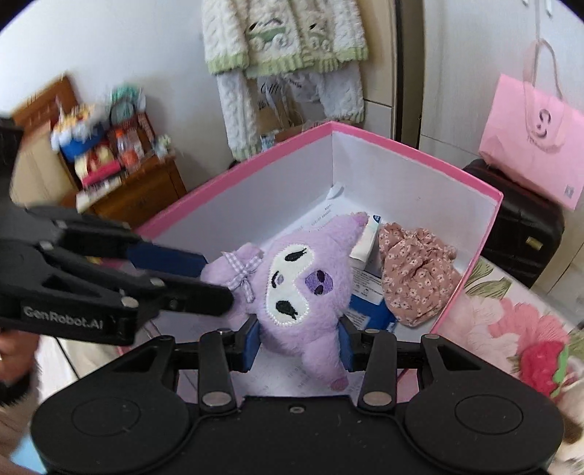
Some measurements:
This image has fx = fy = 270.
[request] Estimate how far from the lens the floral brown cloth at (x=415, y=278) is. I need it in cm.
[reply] 21.1 centimetres or so.
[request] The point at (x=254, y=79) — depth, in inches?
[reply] Depth: 29.7 inches.
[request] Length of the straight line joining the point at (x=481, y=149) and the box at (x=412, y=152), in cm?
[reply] About 51.5 centimetres.
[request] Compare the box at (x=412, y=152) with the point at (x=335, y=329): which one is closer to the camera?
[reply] The point at (x=335, y=329), it seems.
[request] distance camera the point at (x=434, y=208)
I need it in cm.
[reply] Its depth is about 24.1 centimetres.
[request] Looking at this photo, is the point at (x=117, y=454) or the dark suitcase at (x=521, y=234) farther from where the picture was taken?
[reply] The dark suitcase at (x=521, y=234) is deeper.
